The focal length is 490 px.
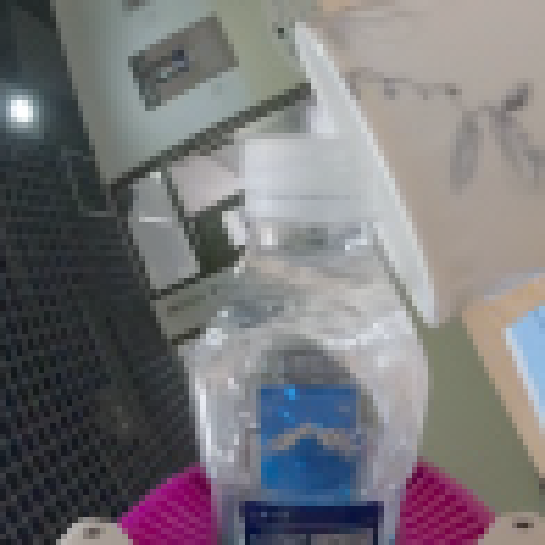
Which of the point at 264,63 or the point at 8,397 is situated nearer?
the point at 8,397

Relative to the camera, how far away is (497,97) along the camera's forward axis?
129 millimetres

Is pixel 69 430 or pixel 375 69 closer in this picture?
pixel 375 69

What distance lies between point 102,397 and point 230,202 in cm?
205.0

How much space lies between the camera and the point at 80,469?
2172mm

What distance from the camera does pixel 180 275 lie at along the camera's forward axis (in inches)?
165.67

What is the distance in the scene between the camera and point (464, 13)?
133 mm

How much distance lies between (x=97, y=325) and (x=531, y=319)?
2926 mm

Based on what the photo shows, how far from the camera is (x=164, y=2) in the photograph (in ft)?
13.220

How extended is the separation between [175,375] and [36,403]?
1752 millimetres

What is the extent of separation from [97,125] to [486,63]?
179.06 inches

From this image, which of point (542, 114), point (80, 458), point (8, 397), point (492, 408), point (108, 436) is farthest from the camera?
point (492, 408)

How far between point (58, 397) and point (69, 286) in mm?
825

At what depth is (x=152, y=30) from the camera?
13.293 ft

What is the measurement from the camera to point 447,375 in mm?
3751

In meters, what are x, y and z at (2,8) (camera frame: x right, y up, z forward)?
(-2.281, 2.152, 3.105)

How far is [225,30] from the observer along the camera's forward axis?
3966mm

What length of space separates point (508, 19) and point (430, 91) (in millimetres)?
41

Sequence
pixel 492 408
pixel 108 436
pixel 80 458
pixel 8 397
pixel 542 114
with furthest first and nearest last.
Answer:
pixel 492 408 > pixel 108 436 > pixel 80 458 > pixel 8 397 > pixel 542 114

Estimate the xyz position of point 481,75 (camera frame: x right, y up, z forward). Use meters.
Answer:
(0.062, 0.060, 0.129)

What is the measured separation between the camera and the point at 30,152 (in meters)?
3.004

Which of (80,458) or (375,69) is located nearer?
(375,69)

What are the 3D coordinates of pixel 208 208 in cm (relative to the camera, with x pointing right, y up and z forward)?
(-55.6, 55.0, 415.5)
